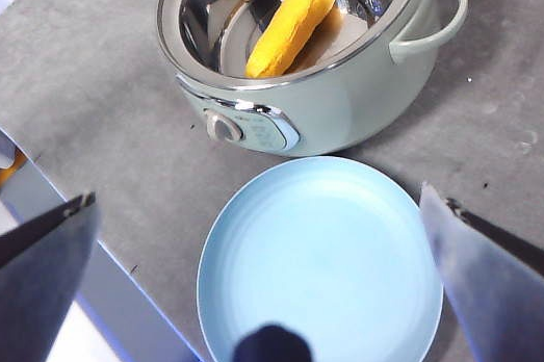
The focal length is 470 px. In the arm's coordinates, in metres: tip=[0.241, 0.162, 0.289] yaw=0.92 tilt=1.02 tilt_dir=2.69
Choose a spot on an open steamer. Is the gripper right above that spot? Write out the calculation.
Open steamer: at (340, 110)
Going straight down, the gripper lands at: (373, 358)
Error right in the picture: about 0.004 m
Error up in the picture: about 0.164 m
Picture right, in the arm's axes = (cos(yaw), sin(yaw)) = (cos(0.92), sin(0.92)) = (0.606, 0.796)
Picture up, in the arm's axes = (-sin(yaw), cos(yaw)) = (-0.796, 0.606)
Move = error right * picture right + error up * picture up = 0.004 * (0.606, 0.796) + 0.164 * (-0.796, 0.606) = (-0.128, 0.103) m
New position = tip + move = (0.241, 0.162) + (-0.128, 0.103) = (0.113, 0.265) m
Length of the move = sqrt((-0.128)^2 + 0.103^2) = 0.164 m
Lined up (within 0.02 m)? 0.164 >= 0.02, so no
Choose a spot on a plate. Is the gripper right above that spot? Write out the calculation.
Plate: at (237, 283)
Going straight down, the gripper lands at: (373, 358)
Error right in the picture: about -0.110 m
Error up in the picture: about 0.062 m
Picture right, in the arm's axes = (cos(yaw), sin(yaw)) = (cos(0.92), sin(0.92)) = (0.606, 0.796)
Picture up, in the arm's axes = (-sin(yaw), cos(yaw)) = (-0.796, 0.606)
Move = error right * picture right + error up * picture up = -0.110 * (0.606, 0.796) + 0.062 * (-0.796, 0.606) = (-0.116, -0.050) m
New position = tip + move = (0.241, 0.162) + (-0.116, -0.050) = (0.125, 0.112) m
Length of the move = sqrt((-0.116)^2 + (-0.050)^2) = 0.126 m
Lined up (within 0.02 m)? 0.126 >= 0.02, so no
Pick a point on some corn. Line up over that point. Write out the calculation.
Corn: at (290, 24)
Going straight down, the gripper lands at: (373, 358)
Error right in the picture: about -0.032 m
Error up in the picture: about 0.265 m
Picture right, in the arm's axes = (cos(yaw), sin(yaw)) = (cos(0.92), sin(0.92)) = (0.606, 0.796)
Picture up, in the arm's axes = (-sin(yaw), cos(yaw)) = (-0.796, 0.606)
Move = error right * picture right + error up * picture up = -0.032 * (0.606, 0.796) + 0.265 * (-0.796, 0.606) = (-0.230, 0.135) m
New position = tip + move = (0.241, 0.162) + (-0.230, 0.135) = (0.011, 0.297) m
Length of the move = sqrt((-0.230)^2 + 0.135^2) = 0.267 m
Lined up already (within 0.02 m)? 0.267 >= 0.02, so no
